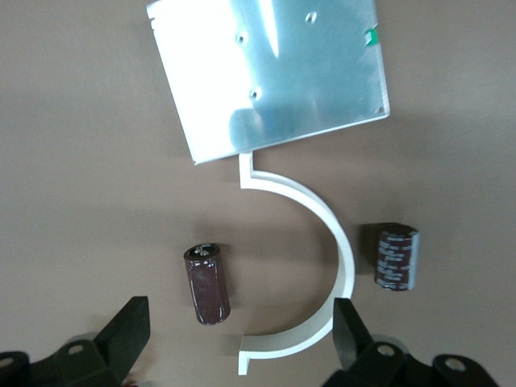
Q1. Compute the norm of the vector from the white curved bracket at (343, 246) to the electrolytic capacitor at (207, 284). Answer in cm.
A1. My estimate is 11.1 centimeters.

Q2. how long is the electrolytic capacitor at (207, 284) actually, not in the image
Answer in cm.
A2. Roughly 6.6 centimeters at its longest.

Q3. Measure the width of the electrolytic capacitor at (207, 284) from the image. Answer in cm.
A3. The electrolytic capacitor at (207, 284): about 2.8 centimeters.

